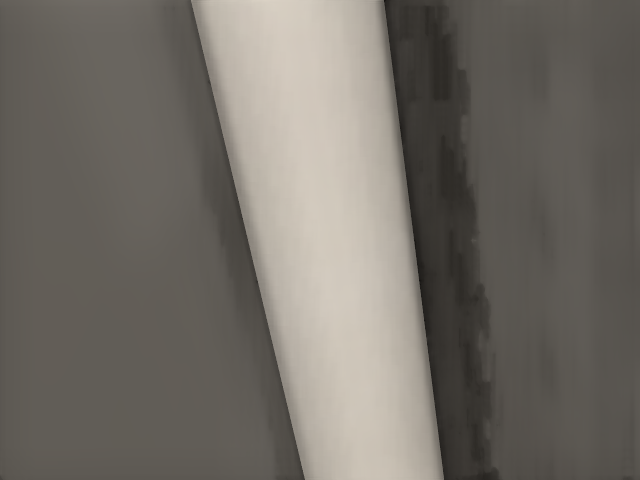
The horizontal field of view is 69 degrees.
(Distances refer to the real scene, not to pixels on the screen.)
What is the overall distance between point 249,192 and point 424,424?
0.206 metres

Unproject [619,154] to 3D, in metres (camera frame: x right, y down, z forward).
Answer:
(0.072, -0.021, 0.112)

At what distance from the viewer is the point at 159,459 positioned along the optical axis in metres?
0.043

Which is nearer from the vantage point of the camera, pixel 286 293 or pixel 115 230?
pixel 115 230

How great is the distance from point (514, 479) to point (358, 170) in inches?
6.94

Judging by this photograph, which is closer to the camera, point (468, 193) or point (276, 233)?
point (468, 193)

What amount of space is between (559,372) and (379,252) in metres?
0.143

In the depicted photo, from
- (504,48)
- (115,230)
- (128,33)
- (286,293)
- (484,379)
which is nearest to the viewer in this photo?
(115,230)

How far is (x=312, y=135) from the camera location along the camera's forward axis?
0.863 feet

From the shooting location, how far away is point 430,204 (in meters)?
0.247

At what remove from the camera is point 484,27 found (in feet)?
0.518

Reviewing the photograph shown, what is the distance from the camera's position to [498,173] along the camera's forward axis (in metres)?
0.170

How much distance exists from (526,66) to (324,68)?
13.6cm

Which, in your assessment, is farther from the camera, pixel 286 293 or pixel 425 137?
pixel 286 293

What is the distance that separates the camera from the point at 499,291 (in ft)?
0.623

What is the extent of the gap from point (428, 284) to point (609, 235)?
163 millimetres

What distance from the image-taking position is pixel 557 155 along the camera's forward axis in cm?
13.5

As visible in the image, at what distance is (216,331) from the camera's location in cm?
9.1

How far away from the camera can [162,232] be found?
0.064 meters

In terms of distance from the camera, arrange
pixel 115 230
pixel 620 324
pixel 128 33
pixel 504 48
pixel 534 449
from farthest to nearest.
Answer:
pixel 534 449, pixel 504 48, pixel 620 324, pixel 128 33, pixel 115 230

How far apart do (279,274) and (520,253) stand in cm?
15.2

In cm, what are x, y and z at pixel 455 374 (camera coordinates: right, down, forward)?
(7.8, 7.8, 26.8)

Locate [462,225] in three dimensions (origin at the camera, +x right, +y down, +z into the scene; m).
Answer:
(0.065, -0.007, 0.212)
